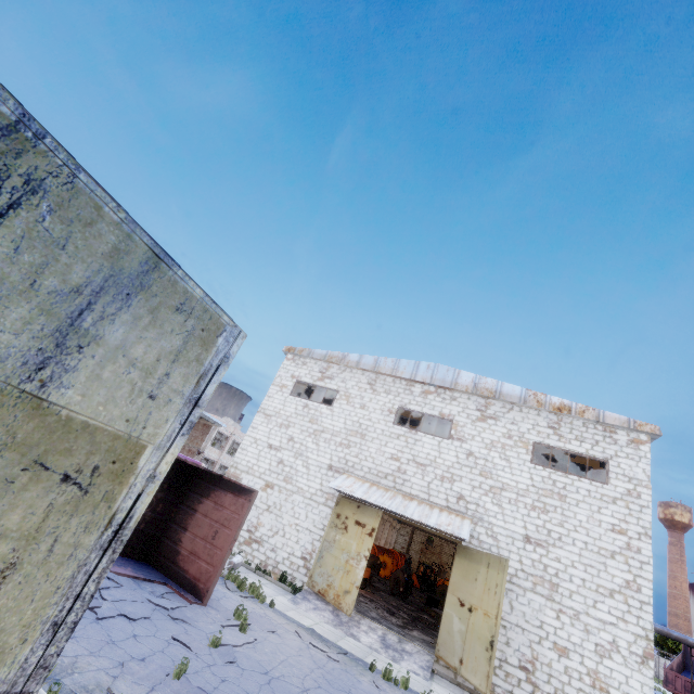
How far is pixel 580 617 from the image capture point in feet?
40.6

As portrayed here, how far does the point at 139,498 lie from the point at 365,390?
17.9m

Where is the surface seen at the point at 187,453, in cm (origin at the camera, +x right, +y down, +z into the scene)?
(-1995, 1332, 4328)

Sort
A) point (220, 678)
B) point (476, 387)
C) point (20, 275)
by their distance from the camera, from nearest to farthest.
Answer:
point (20, 275) < point (220, 678) < point (476, 387)

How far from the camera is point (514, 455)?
51.4 ft

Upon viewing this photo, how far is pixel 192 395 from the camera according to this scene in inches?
70.2

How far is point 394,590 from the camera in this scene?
2342 centimetres

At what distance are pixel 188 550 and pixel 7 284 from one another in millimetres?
11619

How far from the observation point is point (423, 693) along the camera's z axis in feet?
31.3

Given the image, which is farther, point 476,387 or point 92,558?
point 476,387

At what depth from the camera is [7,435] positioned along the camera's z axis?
116 centimetres

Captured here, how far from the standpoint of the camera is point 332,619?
13.0m

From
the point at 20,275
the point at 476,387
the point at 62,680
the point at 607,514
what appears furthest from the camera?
the point at 476,387

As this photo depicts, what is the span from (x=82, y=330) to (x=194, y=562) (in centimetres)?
1121

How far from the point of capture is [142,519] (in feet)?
34.6

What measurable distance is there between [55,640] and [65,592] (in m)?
0.19

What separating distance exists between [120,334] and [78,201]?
510 mm

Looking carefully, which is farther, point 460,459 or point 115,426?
point 460,459

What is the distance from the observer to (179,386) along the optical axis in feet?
5.61

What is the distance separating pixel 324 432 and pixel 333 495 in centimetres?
324

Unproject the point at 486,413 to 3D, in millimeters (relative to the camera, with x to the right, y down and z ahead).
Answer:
(6820, 3264, 16984)

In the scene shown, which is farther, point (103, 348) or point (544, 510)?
point (544, 510)

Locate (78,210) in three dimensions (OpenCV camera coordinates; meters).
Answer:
(-0.97, -0.49, 1.25)
